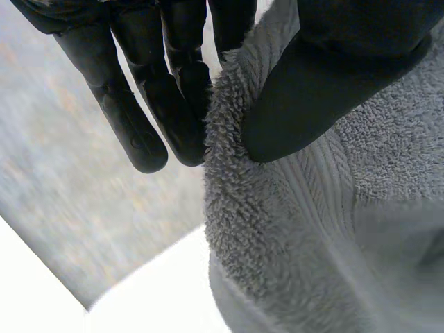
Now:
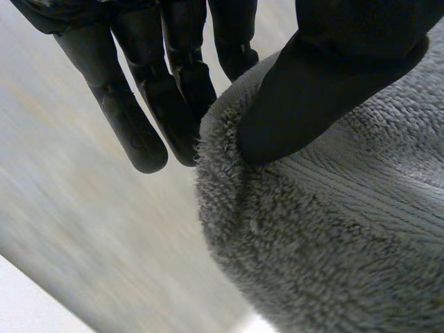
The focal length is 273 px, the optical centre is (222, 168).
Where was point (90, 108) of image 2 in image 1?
[60, 74]
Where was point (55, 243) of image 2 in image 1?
[8, 175]
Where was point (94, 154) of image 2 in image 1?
[56, 111]
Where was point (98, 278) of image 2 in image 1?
[39, 210]
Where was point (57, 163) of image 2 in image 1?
[23, 111]
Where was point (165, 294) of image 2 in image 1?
[91, 234]
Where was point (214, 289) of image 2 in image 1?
[132, 238]
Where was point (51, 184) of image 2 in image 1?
[14, 127]
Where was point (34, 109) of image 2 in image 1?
[11, 62]
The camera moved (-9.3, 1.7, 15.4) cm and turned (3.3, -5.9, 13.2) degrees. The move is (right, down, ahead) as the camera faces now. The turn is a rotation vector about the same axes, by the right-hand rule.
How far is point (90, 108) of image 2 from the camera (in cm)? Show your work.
Match in image 1: (60, 74)
Lens distortion: small
Corrected for the turn = (60, 74) rotated by (-3.3, 5.9, -13.2) degrees = (84, 129)
Disparity in y = 129 - 108 = 21 px
Pixels from centre = 129 - 168 = -39 px
Depth = (focal length · move down - pixels from centre · move ahead) / disparity = (273 · 1.7 - (-39) · 15.4) / 21 = (464.1 - (-600.6)) / 21 = 1064.7 / 21 = 50.7 cm
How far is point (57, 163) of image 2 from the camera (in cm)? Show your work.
Match in image 1: (23, 111)
Lens distortion: small
Corrected for the turn = (23, 111) rotated by (-3.3, 5.9, -13.2) degrees = (59, 171)
Disparity in y = 171 - 163 = 8 px, too small to triangulate
Estimated depth ≈ 48.8 cm
